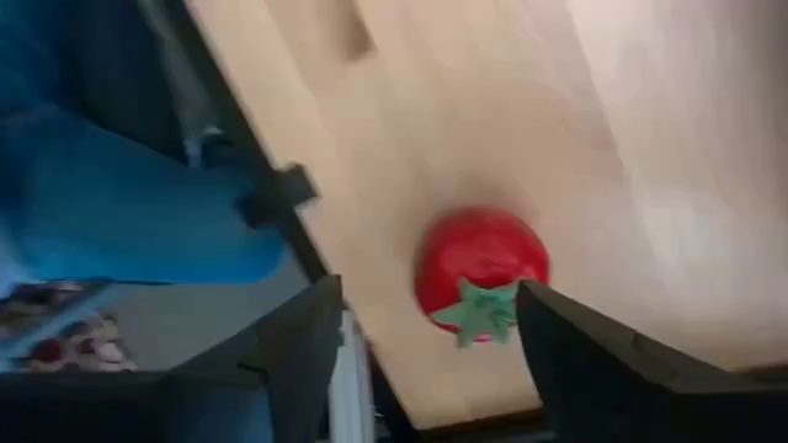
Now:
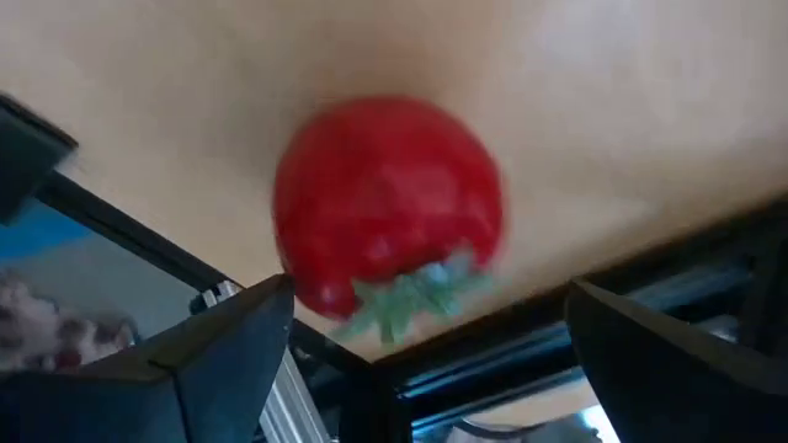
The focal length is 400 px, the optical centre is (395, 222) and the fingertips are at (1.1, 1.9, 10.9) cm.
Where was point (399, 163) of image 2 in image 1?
[497, 235]
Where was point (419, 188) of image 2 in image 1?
[504, 248]
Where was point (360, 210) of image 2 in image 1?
[471, 249]
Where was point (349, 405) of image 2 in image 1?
out of view
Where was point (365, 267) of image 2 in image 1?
[465, 280]
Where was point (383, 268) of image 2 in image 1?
[474, 281]
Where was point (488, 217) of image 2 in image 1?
[536, 276]
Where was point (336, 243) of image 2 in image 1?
[454, 263]
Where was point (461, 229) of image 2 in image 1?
[521, 276]
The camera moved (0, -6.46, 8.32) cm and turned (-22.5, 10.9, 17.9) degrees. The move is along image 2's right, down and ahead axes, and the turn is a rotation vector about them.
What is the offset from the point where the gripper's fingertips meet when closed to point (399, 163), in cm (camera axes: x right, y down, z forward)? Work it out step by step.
Match in image 1: (497, 235)
Lens distortion: small
Without the rotation = (497, 235) rotated by (22.5, -10.9, -17.9) degrees = (397, 53)
Shift in y = 53 − 163 = -110 px
Pixels from centre = 53 − 222 = -169 px
Depth = (focal length × move down − pixels from centre × move ahead) / shift = (400 × (-6.46) − (-169) × 8.32) / (-110) = (-2584 − (-1406.08)) / (-110) = -1177.92 / (-110) = 10.7 cm
Right of the camera = (x − centre x) × depth / focal length = (399 − 395) × 10.7 / 400 = 0.1 cm
Down from the camera = (y − centre y) × depth / focal length = (163 − 222) × 10.7 / 400 = -1.6 cm
From the fingertips = (right, down, depth) − fingertips = (0.1, -1.6, 10.7) − (1.1, 1.9, 10.9) = (-1.0, -3.5, -0.2) cm
Is that point where the fingertips would close? no
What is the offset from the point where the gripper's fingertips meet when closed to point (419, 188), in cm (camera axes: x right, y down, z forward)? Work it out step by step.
Match in image 1: (504, 248)
Lens distortion: small
Without the rotation = (504, 248) rotated by (22.5, -10.9, -17.9) degrees = (408, 65)
Shift in y = 65 − 188 = -123 px
Pixels from centre = 65 − 222 = -157 px
Depth = (focal length × move down − pixels from centre × move ahead) / shift = (400 × (-6.46) − (-157) × 8.32) / (-123) = (-2584 − (-1306.24)) / (-123) = -1277.76 / (-123) = 10.4 cm
Right of the camera = (x − centre x) × depth / focal length = (419 − 395) × 10.4 / 400 = 0.6 cm
Down from the camera = (y − centre y) × depth / focal length = (188 − 222) × 10.4 / 400 = -0.9 cm
From the fingertips = (right, down, depth) − fingertips = (0.6, -0.9, 10.4) − (1.1, 1.9, 10.9) = (-0.5, -2.8, -0.5) cm
Is that point where the fingertips would close? no
